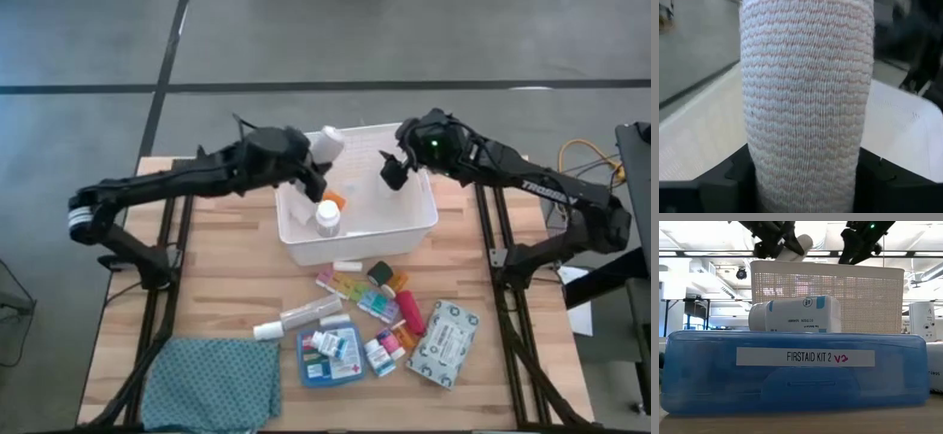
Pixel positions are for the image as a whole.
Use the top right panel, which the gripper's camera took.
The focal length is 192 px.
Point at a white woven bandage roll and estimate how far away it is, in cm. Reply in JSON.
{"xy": [806, 101], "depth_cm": 5.9}
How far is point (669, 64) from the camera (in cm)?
194.9
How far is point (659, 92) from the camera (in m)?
1.68
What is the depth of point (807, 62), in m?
0.06
